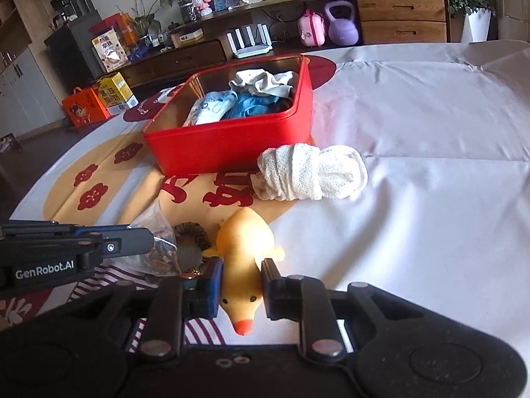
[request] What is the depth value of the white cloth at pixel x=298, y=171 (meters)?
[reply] The white cloth at pixel x=298, y=171 sits about 0.227 m away.
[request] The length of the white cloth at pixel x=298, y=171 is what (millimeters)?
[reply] Roughly 89 mm.
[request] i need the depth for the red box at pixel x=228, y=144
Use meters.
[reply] Roughly 0.292 m from the viewpoint.
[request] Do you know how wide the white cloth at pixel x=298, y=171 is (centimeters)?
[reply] Around 4.3 cm across.
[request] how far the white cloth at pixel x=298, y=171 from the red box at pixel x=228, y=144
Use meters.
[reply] Just about 0.093 m.
